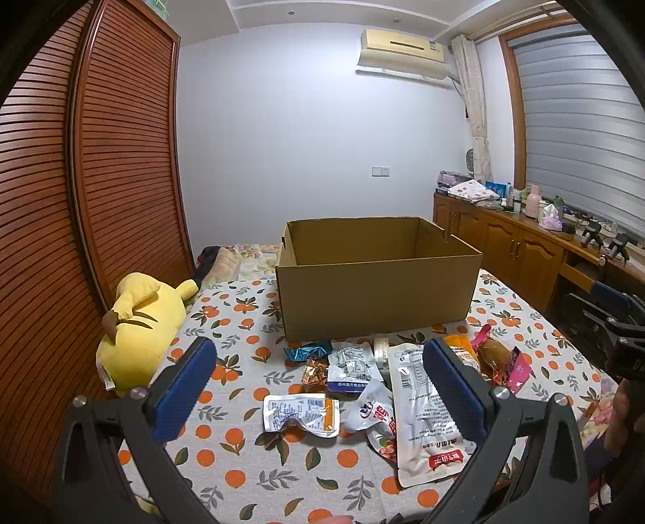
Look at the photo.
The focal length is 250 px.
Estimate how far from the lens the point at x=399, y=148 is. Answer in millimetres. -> 2049mm
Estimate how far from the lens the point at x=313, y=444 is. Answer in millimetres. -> 202mm
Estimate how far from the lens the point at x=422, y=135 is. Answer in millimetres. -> 2004mm
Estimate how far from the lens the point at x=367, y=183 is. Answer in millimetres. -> 2164mm
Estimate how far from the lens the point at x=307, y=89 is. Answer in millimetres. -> 1759mm
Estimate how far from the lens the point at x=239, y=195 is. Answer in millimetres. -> 2087mm
